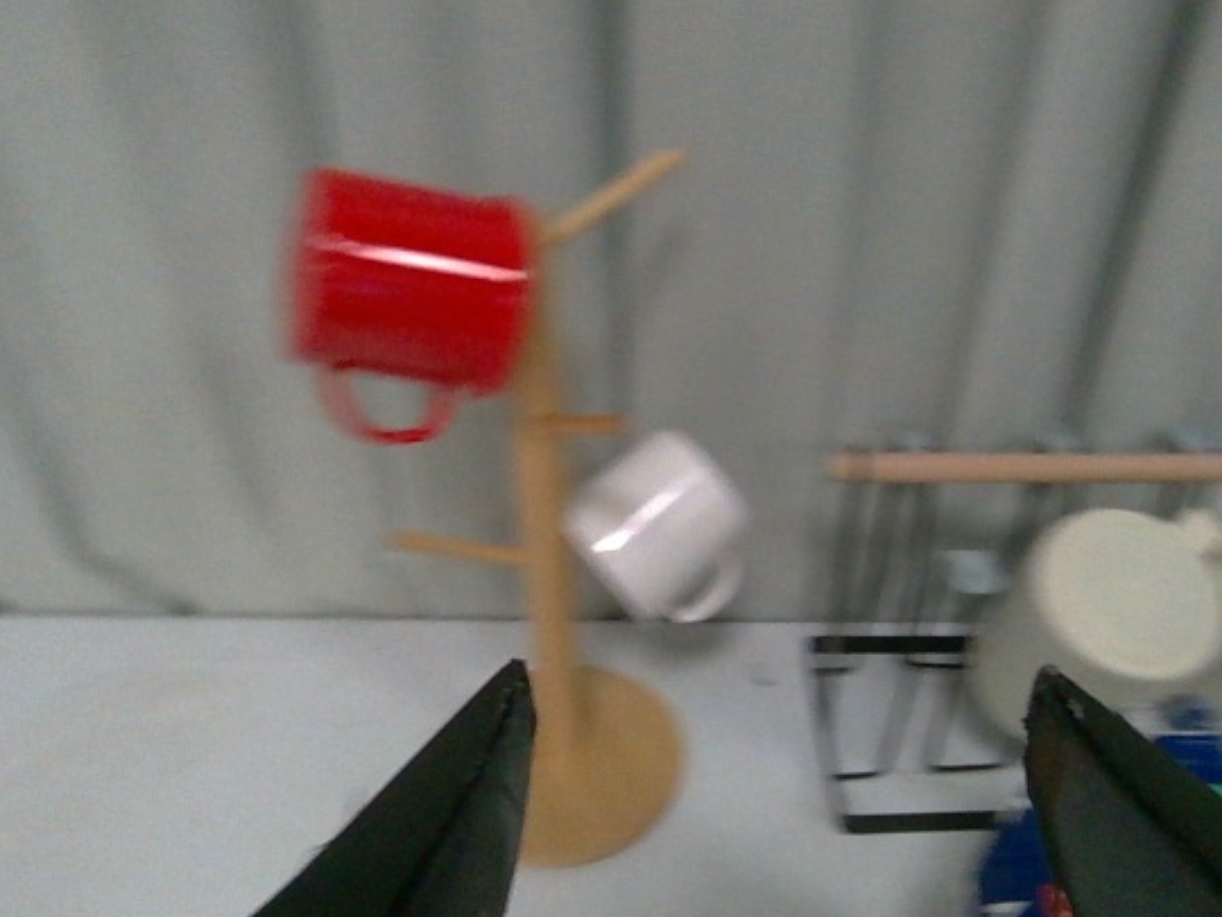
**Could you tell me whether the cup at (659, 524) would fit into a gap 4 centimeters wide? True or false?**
False

